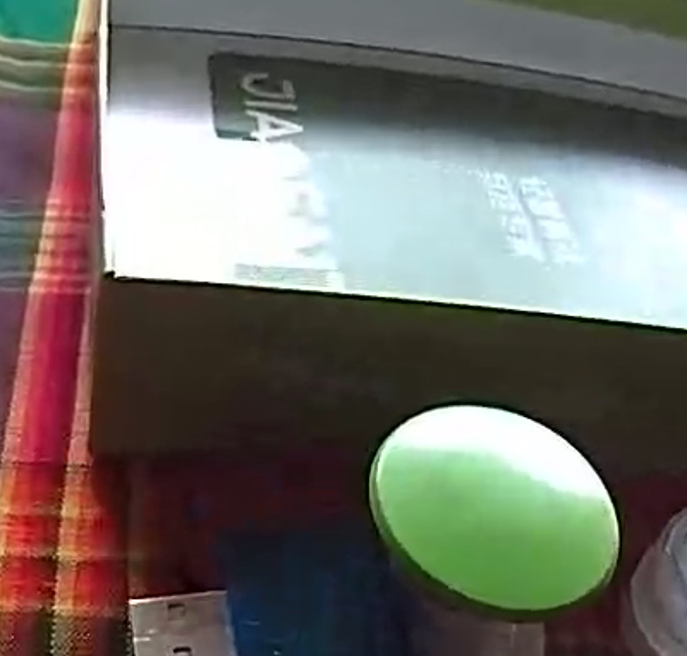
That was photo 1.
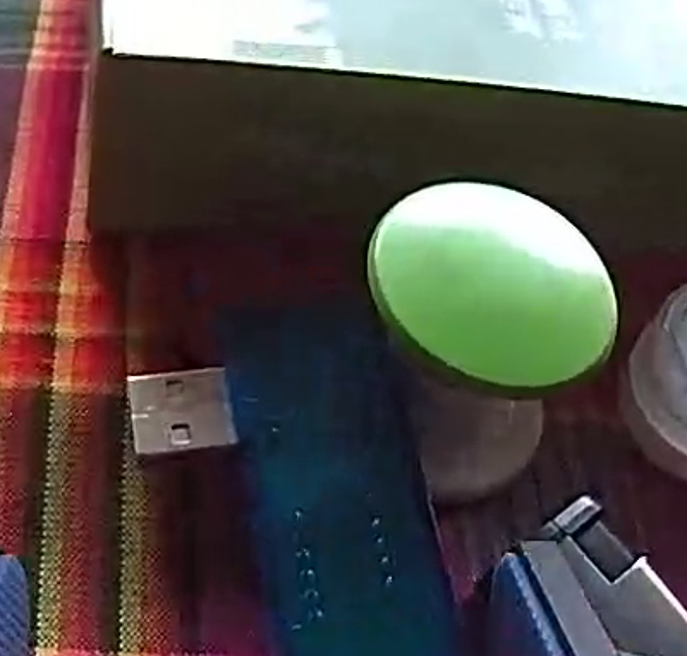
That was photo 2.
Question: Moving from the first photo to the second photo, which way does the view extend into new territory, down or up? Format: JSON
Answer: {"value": "down"}

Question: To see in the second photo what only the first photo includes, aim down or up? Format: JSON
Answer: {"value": "up"}

